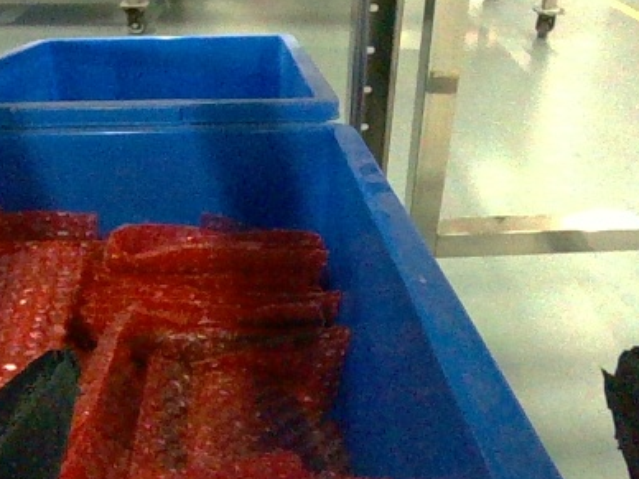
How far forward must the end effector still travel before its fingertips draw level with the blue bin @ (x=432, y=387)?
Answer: 7.9cm
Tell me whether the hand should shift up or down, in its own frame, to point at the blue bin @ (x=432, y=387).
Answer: down
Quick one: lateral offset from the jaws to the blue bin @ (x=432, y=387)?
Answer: 3.8cm to the right
